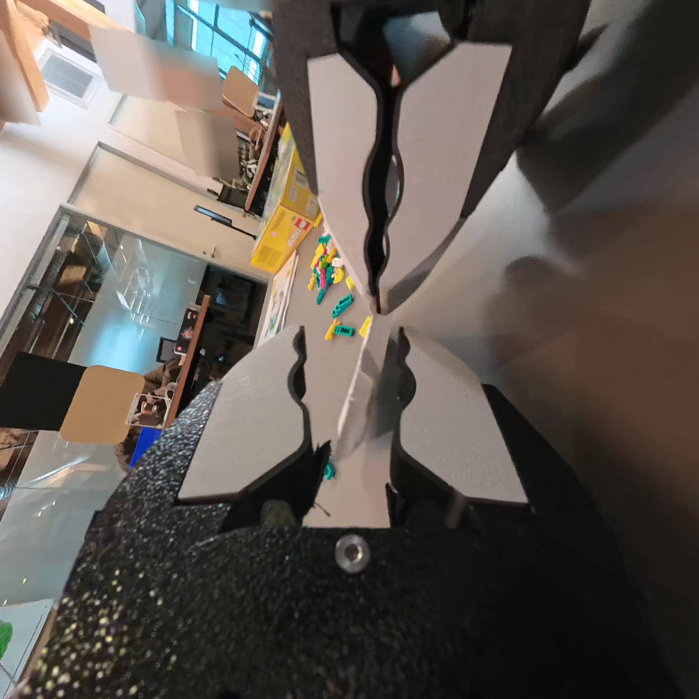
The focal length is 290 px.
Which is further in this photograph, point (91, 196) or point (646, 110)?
point (91, 196)

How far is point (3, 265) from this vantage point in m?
2.859

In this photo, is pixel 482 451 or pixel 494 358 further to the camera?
pixel 494 358

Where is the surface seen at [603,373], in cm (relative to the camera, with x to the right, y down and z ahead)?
(8.2, 0.8, 9.5)

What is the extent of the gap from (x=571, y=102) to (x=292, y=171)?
406 mm

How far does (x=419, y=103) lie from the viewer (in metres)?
0.087

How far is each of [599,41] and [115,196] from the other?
4.761 m

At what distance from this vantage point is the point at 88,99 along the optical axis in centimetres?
346.4

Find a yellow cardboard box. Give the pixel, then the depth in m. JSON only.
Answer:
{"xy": [281, 234], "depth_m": 0.489}

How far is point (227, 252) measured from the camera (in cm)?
406.4

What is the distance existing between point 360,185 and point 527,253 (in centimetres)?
8.0

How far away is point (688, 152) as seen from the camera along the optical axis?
0.298ft

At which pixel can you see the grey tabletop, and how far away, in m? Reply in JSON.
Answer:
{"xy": [435, 287], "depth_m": 0.177}

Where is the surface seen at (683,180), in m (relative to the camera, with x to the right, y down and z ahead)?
(0.103, -0.052, 0.090)

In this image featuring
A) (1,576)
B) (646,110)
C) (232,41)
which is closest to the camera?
(646,110)

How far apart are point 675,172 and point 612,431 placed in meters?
0.084

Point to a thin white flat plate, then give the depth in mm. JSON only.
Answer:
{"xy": [353, 386], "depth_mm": 148}

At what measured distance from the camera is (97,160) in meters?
3.472

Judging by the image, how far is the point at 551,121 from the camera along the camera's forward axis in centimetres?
13.6

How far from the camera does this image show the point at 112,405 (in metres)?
1.367
